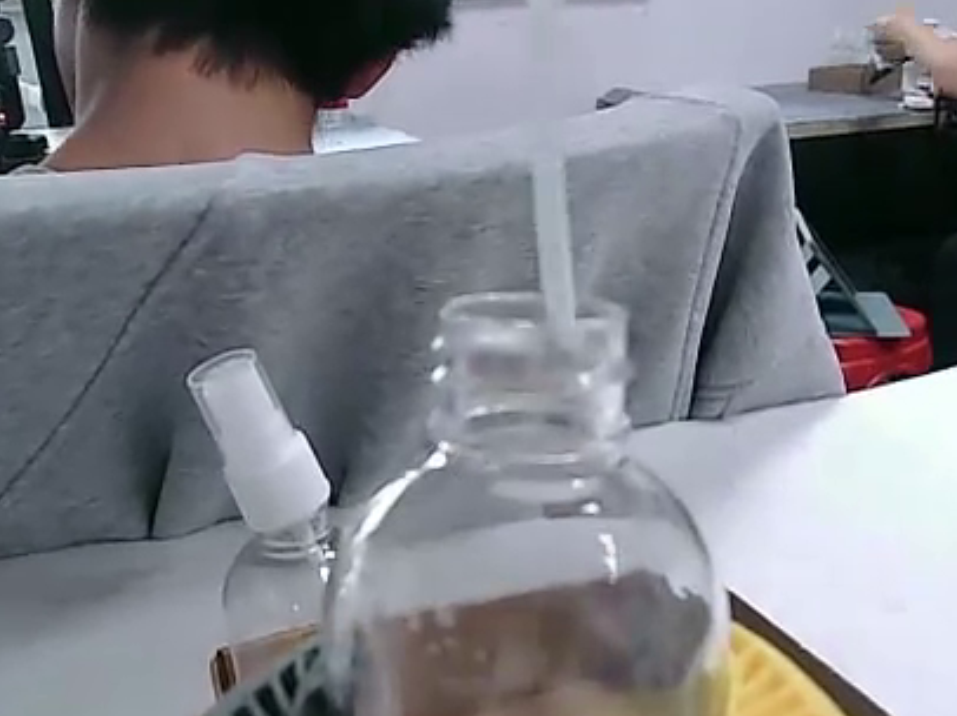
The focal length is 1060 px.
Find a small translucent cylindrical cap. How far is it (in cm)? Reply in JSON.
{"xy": [274, 474], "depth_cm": 26.2}
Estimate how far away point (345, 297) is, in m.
0.376
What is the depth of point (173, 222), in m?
0.323
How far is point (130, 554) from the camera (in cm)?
47.1
